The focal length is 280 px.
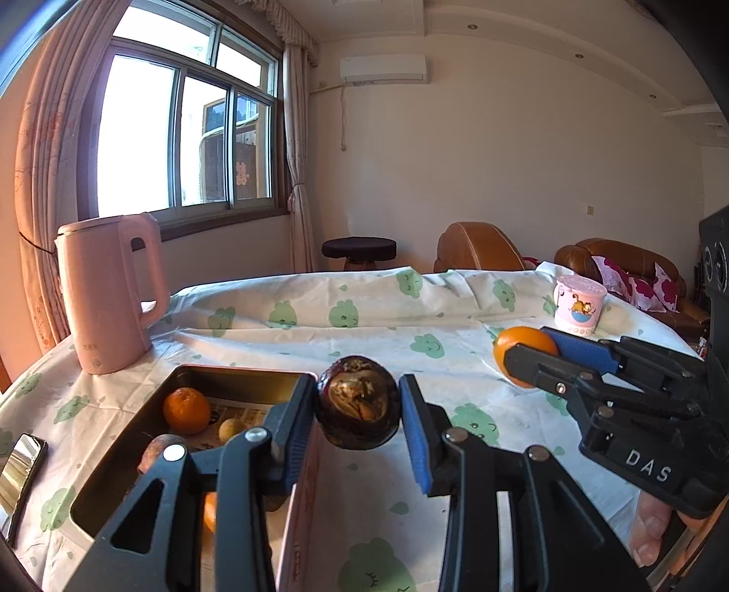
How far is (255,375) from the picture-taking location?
23.9 centimetres

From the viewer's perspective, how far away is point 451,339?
0.380m

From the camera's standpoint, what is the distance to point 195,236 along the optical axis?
127.9 cm

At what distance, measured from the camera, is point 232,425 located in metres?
0.196

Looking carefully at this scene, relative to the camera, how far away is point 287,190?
2202 mm

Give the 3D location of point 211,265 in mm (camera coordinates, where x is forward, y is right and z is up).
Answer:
(1443, -838, 266)

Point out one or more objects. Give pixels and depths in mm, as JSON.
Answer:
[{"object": "tin", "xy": [136, 437], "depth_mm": 158}, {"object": "mandarin", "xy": [186, 408], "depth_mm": 198}, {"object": "dark fruit", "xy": [357, 408], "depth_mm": 101}]

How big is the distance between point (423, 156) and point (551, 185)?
1.281 metres

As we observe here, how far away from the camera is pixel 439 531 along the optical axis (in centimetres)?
13.4

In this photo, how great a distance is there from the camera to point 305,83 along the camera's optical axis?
187.9cm

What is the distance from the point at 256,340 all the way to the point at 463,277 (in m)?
0.358

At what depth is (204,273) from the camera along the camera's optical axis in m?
1.388

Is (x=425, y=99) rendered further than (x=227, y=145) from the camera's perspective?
Yes

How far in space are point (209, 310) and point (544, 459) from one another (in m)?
0.445

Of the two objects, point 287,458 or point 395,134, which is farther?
point 395,134

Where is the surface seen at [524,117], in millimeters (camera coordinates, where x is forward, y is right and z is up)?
(1777, 1570, 1819)

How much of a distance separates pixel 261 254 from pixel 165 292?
1721mm

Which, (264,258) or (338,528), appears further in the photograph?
(264,258)
